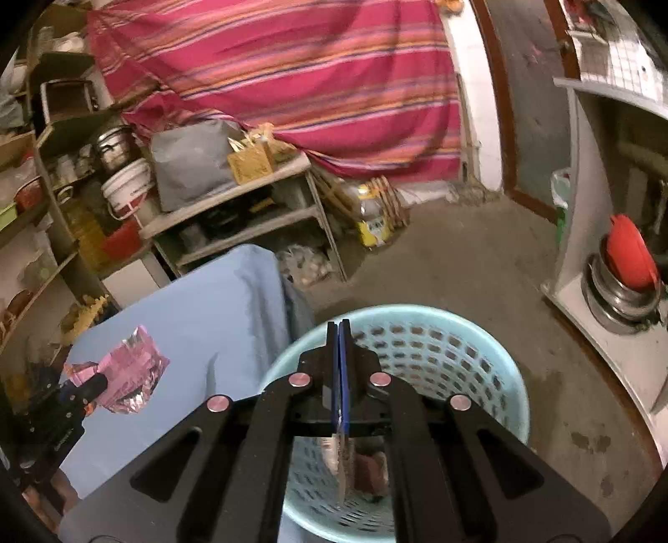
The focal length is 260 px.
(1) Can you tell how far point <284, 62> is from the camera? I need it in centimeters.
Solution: roughly 94.0cm
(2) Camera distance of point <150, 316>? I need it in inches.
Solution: roughly 17.8in
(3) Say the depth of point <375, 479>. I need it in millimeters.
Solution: roughly 254mm
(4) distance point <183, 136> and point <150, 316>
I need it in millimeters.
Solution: roughly 783mm
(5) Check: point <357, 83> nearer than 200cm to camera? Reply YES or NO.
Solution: YES
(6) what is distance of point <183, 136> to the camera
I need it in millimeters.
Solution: roughly 834mm
